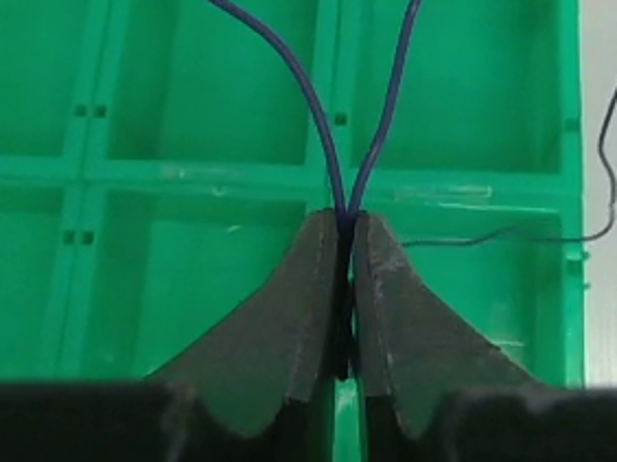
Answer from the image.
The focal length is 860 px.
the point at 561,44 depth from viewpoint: 0.41 meters.
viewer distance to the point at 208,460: 0.04 meters.
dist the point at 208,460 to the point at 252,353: 0.05 meters.
